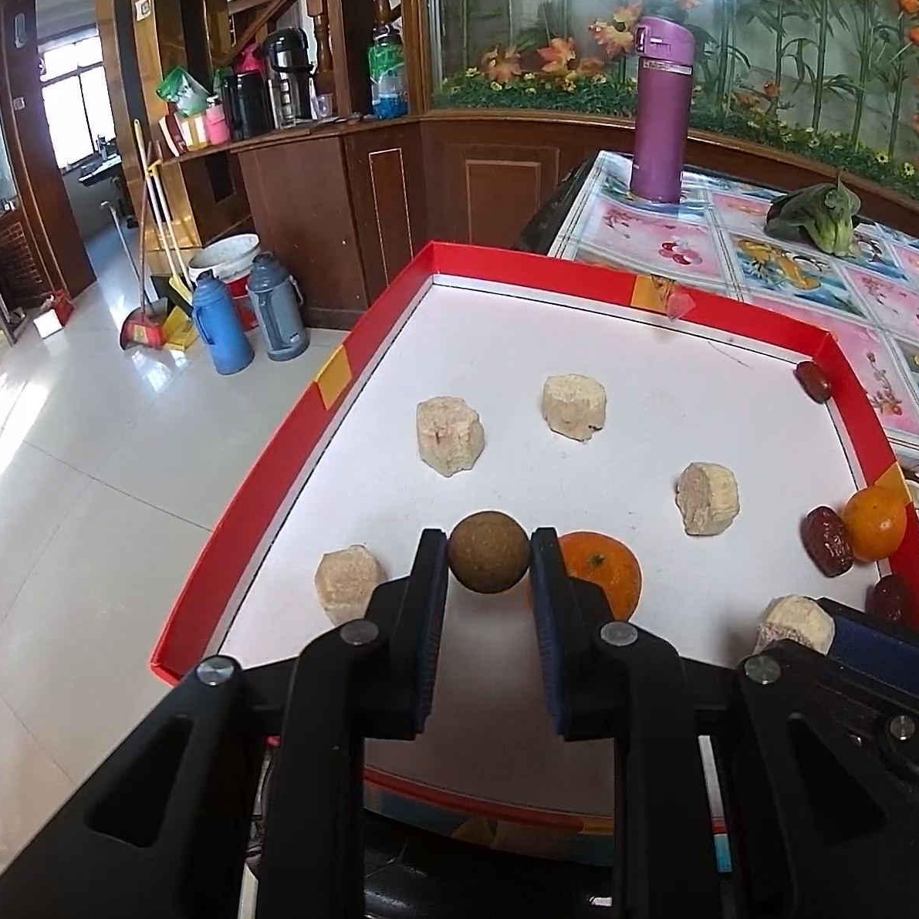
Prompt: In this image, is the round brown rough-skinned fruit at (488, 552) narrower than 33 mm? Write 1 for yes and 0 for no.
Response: 1

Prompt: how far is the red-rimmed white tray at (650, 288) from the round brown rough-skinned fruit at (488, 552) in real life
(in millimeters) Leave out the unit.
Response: 209

